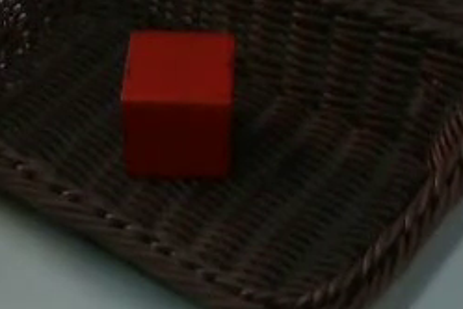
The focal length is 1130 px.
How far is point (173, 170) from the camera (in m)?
0.536
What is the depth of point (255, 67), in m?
0.587
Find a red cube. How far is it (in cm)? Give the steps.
Pixel: (179, 80)
Edge pixels: (177, 32), (177, 175)
Span in the image = 175 - 32 = 143 px
Real span ≈ 6.7 cm
Depth = focal length * real span / span in the image = 1130 * 6.7 / 143 = 52.9 cm
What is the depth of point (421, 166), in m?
0.537
